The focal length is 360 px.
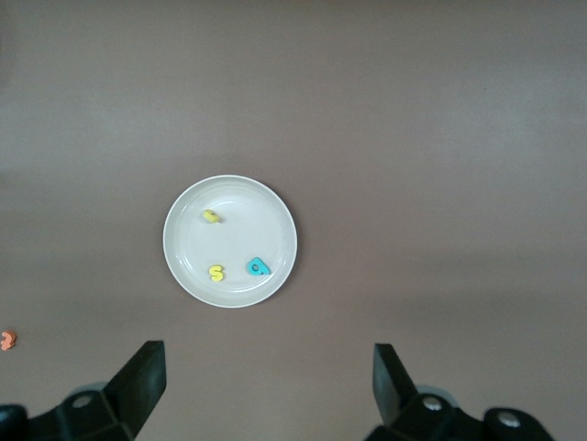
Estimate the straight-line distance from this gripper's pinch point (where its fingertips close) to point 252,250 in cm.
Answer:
38.4

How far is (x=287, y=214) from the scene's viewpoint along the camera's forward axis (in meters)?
0.519

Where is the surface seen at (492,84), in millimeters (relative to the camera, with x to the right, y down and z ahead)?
(281, -195, 502)

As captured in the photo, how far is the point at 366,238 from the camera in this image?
53.7 centimetres

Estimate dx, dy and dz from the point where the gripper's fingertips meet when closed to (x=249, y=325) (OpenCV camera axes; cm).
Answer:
(-6.2, 10.5, 39.9)

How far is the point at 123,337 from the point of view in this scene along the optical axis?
0.575 m

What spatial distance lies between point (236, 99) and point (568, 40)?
0.473 m

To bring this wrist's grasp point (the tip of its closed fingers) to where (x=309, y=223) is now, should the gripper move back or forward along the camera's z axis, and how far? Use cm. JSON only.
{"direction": "forward", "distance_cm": 37.4}

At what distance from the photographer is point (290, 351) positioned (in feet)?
1.855

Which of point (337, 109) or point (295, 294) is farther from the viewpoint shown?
point (295, 294)

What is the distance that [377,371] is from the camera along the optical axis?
14.1 centimetres

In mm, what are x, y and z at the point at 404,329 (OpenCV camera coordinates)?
(170, 167, 552)

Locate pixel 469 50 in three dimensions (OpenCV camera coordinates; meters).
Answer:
(0.245, -0.242, 0.497)

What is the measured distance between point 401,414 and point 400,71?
50.0cm

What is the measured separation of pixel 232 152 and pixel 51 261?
34.1 cm

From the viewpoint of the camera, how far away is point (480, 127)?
20.07 inches

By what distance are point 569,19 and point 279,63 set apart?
40.5cm

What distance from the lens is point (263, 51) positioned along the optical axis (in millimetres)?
508

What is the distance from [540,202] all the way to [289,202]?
1.221ft

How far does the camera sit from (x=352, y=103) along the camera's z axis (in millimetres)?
513

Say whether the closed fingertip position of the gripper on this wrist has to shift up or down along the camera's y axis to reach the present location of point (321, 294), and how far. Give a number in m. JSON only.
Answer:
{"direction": "down", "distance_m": 0.052}

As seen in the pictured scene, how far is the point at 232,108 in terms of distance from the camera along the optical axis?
52.0 cm

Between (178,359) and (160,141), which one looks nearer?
(160,141)

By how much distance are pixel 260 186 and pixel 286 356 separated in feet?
0.897
